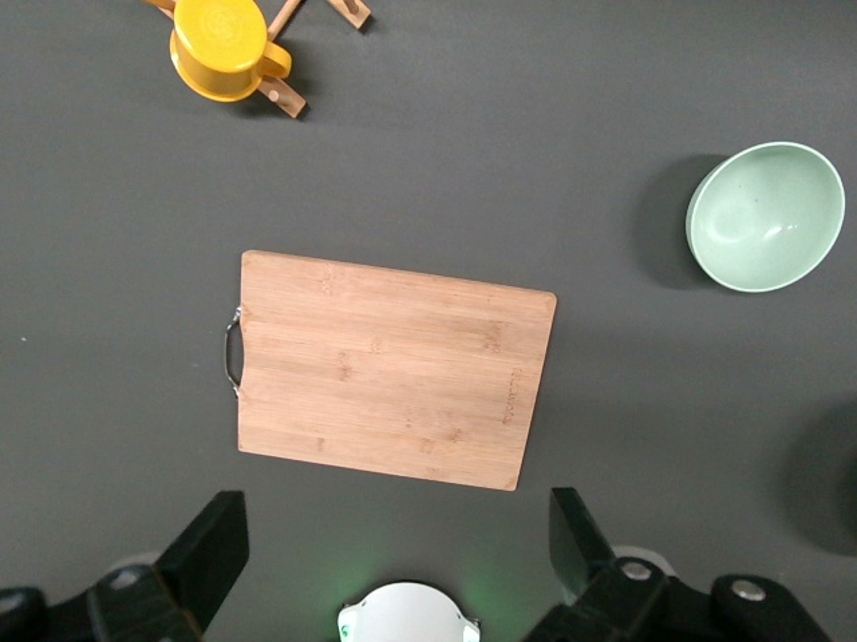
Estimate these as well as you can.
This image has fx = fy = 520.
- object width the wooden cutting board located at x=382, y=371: 324 millimeters
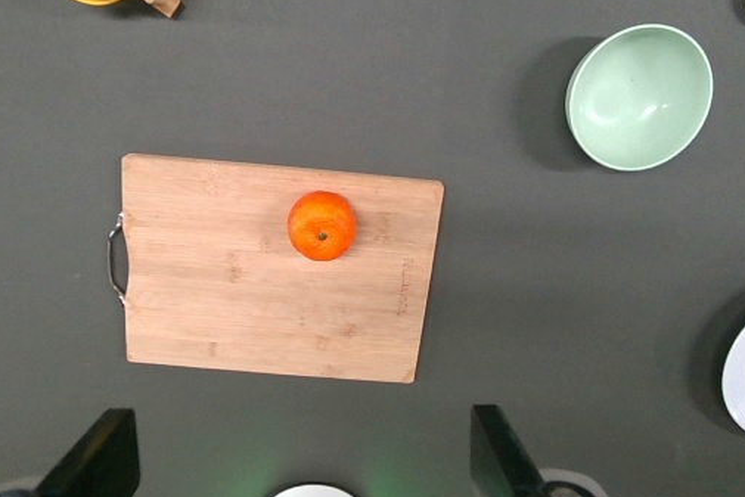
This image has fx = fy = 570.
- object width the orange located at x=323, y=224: 65 millimeters
